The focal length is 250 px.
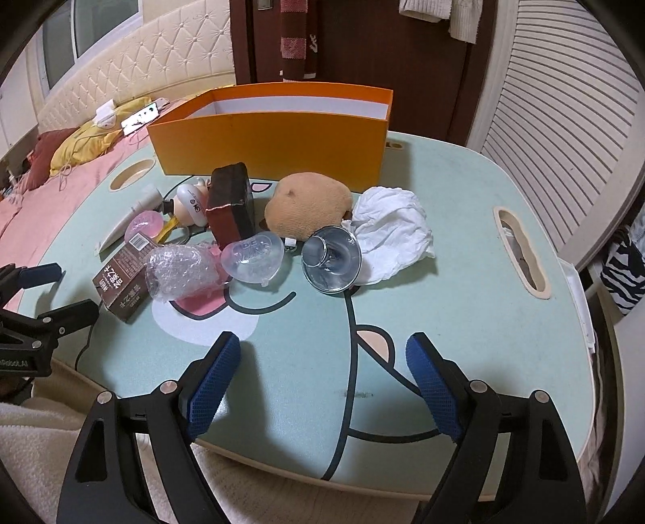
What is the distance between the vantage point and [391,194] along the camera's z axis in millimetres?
139

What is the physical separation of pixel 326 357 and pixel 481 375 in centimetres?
8.9

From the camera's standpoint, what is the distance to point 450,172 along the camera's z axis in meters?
0.23

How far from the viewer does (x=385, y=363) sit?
11.7 centimetres

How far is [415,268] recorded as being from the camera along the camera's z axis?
153mm

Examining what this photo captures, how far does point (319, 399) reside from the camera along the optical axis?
0.11 m

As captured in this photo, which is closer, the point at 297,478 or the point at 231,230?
the point at 297,478

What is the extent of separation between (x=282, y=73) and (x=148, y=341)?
2.429 ft

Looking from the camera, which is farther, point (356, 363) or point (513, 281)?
point (513, 281)

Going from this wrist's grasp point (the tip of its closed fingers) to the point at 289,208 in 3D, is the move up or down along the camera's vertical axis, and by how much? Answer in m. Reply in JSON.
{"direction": "up", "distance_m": 0.073}

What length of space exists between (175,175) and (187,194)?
0.384 feet

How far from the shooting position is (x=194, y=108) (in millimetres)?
236

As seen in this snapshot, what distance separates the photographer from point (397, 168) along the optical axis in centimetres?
22.8

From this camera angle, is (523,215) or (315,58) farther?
(315,58)

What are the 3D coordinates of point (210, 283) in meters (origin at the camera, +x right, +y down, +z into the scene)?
(-0.063, 0.008, 0.132)

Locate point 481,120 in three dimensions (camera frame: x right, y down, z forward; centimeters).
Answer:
(50.4, -46.9, 55.5)

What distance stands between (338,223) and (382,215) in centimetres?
2.9

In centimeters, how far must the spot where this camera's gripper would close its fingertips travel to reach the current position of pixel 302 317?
1.6

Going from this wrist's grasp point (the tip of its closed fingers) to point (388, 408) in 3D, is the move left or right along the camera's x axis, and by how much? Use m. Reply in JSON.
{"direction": "right", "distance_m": 0.031}

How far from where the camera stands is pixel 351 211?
16.0 cm

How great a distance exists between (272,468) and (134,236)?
0.571ft

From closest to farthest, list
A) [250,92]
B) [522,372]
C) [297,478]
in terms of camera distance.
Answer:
[297,478]
[522,372]
[250,92]

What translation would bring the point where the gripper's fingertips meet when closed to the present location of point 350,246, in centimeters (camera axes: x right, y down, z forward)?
(1.4, -4.9, 0.0)

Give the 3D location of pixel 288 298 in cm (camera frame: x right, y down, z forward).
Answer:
(-1.9, 1.6, 13.9)

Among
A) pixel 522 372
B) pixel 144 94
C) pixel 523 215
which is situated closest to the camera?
pixel 522 372

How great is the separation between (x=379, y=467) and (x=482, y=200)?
24.0 cm

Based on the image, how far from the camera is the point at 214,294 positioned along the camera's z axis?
140 millimetres
